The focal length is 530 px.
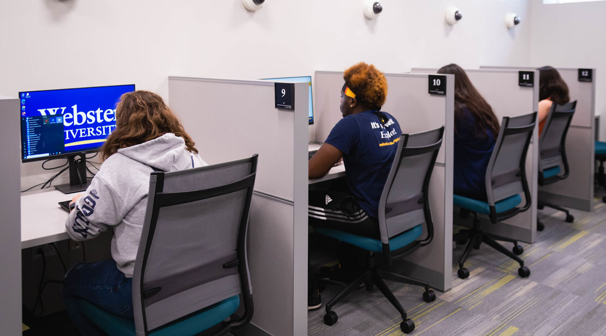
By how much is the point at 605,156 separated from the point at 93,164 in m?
3.90

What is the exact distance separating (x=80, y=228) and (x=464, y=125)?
208cm

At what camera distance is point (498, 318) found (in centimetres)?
247

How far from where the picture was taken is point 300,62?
333 cm

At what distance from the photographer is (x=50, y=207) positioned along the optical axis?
2.01m

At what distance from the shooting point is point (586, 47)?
503cm

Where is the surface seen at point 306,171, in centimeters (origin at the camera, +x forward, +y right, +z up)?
(202, 1, -1)

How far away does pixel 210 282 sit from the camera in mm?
1680

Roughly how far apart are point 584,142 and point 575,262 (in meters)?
1.28

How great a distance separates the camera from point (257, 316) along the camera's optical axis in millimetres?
2264

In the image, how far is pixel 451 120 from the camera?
261 centimetres

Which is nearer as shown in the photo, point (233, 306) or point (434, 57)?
point (233, 306)

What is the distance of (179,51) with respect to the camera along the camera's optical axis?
2.72 meters

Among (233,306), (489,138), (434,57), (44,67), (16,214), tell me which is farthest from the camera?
(434,57)

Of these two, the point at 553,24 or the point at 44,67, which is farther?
the point at 553,24

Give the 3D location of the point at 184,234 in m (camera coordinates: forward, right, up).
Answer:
(1.56, -0.35, -0.20)

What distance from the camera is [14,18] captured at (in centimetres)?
219

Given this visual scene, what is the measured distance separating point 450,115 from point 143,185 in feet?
5.22

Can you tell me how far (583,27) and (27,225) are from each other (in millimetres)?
5069

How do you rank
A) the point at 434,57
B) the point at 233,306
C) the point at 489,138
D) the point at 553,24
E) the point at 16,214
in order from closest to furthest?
the point at 16,214
the point at 233,306
the point at 489,138
the point at 434,57
the point at 553,24

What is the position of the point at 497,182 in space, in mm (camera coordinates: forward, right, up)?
(2891, 1062, -80)

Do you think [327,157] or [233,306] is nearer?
[233,306]

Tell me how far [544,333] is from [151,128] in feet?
6.15
